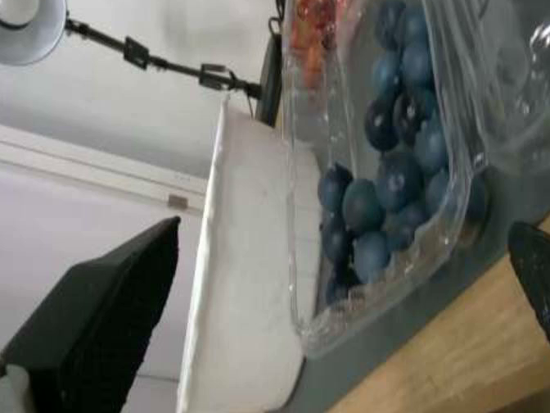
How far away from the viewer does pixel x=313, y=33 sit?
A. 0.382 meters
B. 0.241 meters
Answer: A. 0.382 meters
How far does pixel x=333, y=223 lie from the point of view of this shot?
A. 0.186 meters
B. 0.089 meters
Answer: A. 0.186 meters
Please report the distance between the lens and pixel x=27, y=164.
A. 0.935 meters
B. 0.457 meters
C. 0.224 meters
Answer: A. 0.935 meters
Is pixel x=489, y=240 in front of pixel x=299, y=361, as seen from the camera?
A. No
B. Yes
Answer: B. Yes
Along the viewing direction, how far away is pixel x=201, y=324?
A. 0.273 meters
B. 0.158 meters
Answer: A. 0.273 meters
